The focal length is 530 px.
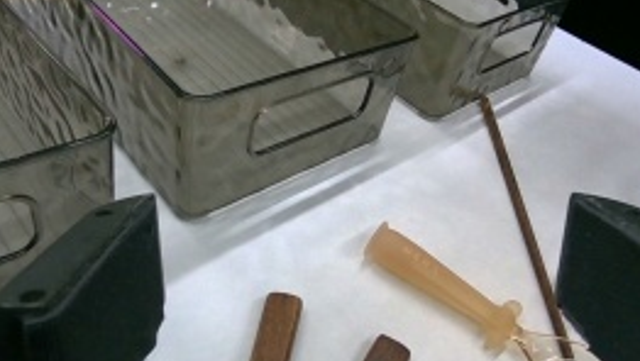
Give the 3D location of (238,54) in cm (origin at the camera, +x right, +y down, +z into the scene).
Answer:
(-6.0, -9.2, 38.8)

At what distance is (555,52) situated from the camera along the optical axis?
0.511m

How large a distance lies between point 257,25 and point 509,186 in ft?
0.726

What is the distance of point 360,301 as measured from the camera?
9.95 inches

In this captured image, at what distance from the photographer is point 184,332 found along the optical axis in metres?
0.222

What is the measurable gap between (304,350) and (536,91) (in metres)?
0.323

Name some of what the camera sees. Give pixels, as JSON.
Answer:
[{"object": "clear amber spoon", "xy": [450, 289]}]

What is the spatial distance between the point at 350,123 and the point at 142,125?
11.6 cm

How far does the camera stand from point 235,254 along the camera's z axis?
0.258m

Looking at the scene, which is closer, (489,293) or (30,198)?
(30,198)

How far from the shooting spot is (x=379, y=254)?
0.264 meters

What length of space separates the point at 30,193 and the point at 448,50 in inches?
10.26

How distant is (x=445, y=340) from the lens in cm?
24.5

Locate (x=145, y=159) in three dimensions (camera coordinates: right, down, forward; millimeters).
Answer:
(-90, -11, 272)

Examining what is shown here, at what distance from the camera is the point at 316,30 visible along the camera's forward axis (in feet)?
1.191

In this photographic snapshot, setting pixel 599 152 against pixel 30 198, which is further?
pixel 599 152

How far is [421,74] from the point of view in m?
0.368
